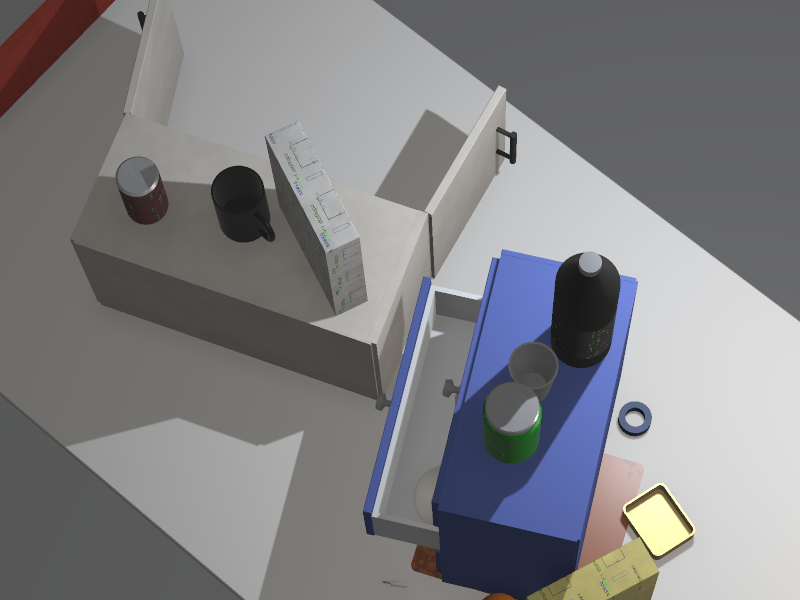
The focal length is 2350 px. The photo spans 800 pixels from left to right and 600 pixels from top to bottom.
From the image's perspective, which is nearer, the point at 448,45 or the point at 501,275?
the point at 501,275

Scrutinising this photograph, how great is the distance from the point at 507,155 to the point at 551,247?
0.175 m

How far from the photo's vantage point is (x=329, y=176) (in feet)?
12.977

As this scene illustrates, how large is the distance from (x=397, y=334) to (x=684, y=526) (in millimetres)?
548

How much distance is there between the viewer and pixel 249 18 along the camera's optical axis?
4061 mm

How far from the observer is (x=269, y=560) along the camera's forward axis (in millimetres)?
3733

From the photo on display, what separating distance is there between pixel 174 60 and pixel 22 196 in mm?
344

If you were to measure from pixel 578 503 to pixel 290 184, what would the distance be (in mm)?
610

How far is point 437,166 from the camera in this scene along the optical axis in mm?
3956

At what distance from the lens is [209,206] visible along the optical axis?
11.935 feet

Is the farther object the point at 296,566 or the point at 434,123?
the point at 434,123

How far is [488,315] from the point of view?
3.391 metres

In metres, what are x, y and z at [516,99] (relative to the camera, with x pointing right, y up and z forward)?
(0.238, 0.410, 4.804)

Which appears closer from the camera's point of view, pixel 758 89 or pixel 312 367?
pixel 312 367

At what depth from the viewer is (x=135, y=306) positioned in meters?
3.826

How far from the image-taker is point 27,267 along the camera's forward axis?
391.7 cm

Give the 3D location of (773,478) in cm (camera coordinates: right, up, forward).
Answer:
(59.7, -28.5, 375.3)
